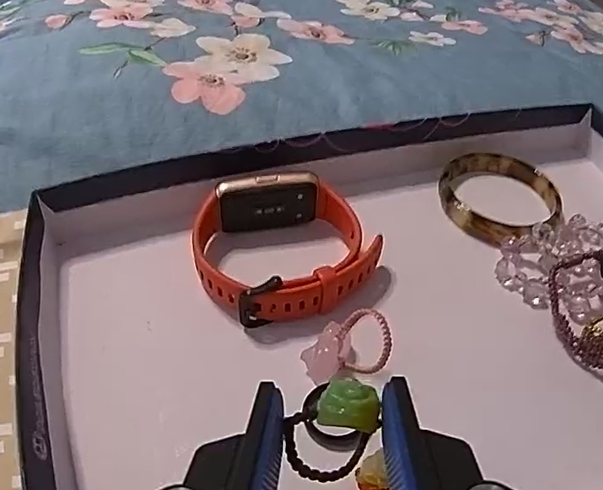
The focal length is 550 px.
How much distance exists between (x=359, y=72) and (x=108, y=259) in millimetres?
352

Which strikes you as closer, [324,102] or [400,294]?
[400,294]

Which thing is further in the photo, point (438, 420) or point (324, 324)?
point (324, 324)

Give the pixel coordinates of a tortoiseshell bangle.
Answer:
[498,196]

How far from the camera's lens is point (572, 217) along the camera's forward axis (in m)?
0.24

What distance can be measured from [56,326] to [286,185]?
107 millimetres

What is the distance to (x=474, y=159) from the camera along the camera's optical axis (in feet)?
0.87

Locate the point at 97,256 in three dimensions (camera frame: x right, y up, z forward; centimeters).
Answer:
(-8.6, -0.4, 21.9)

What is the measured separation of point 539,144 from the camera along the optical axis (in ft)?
0.91

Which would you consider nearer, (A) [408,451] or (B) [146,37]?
(A) [408,451]

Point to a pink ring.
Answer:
(349,348)

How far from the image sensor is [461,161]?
263mm

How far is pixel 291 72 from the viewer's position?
489mm

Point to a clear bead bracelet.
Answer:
(545, 254)

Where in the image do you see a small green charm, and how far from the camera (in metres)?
(347, 405), 0.120 metres

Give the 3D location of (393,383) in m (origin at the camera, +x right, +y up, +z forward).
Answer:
(0.020, -0.031, 0.117)

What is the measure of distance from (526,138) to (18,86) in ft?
1.35

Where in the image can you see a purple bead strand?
(599, 333)

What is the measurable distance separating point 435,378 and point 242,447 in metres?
0.10

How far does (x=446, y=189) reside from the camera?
0.24 meters

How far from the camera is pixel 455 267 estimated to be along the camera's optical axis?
0.22 metres

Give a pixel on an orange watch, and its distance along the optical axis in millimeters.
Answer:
(280, 244), 227 millimeters

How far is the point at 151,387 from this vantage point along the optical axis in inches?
6.95
